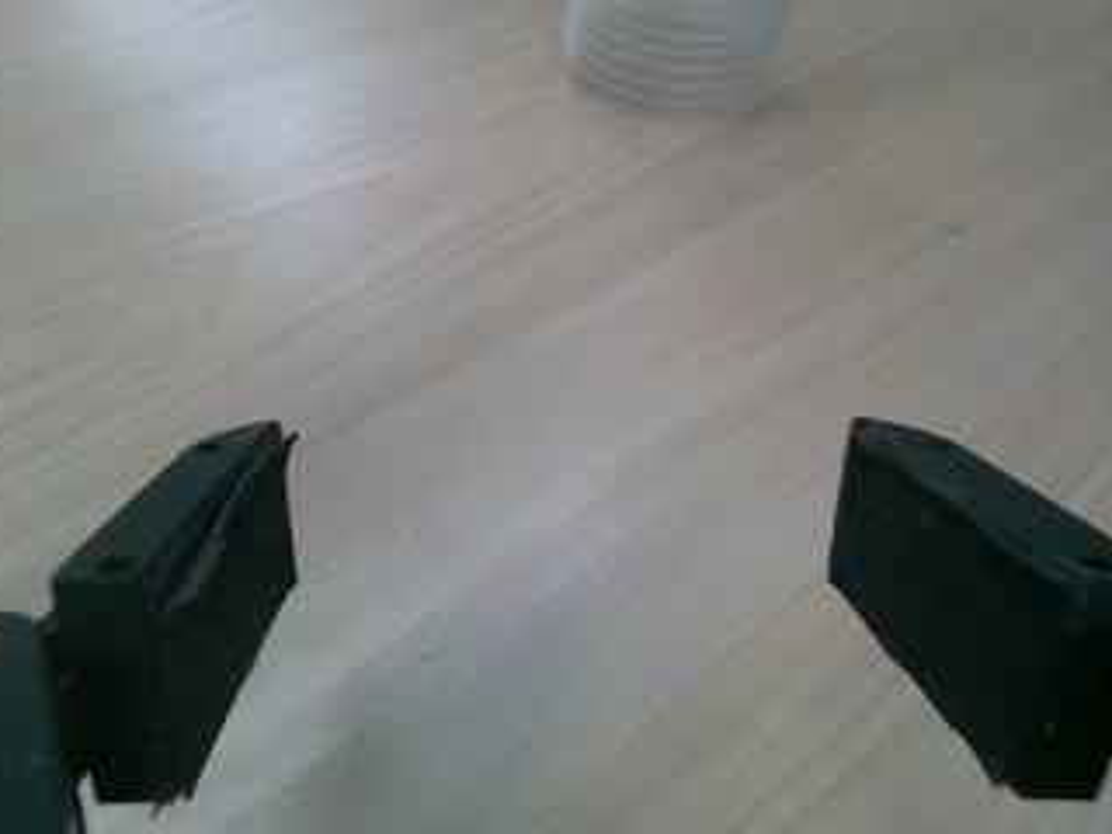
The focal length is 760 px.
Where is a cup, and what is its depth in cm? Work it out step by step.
Pixel: (665, 57)
Endpoints: (564, 59), (773, 59)
Size in pixels = 773 - 564 = 209 px
Real size: about 6.4 cm
Distance from the camera = focal length * real size / size in pixels = 760 * 6.4 / 209 = 23.3 cm
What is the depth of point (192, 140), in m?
0.219
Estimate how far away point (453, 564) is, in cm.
14.8
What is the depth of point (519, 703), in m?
0.134
